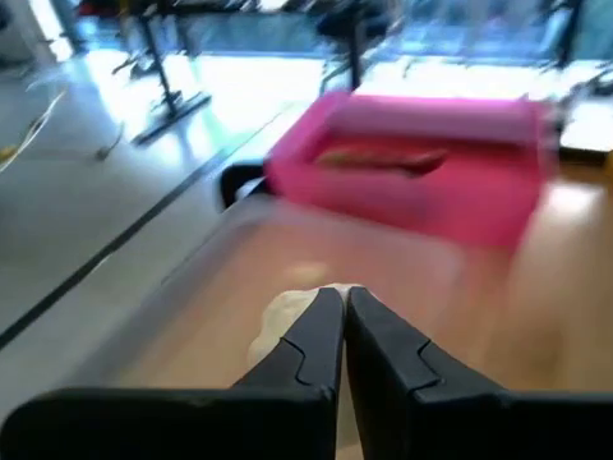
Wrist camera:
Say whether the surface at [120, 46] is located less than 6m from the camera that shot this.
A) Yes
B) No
A
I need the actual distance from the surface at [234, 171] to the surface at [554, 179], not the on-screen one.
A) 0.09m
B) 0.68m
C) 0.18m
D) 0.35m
D
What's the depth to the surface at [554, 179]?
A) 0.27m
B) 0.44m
B
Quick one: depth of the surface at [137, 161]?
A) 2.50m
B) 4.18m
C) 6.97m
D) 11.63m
A
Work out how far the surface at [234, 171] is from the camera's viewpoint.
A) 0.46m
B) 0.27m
A
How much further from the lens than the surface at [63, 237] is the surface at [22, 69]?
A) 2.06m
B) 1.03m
A
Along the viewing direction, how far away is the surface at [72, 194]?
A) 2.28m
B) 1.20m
A
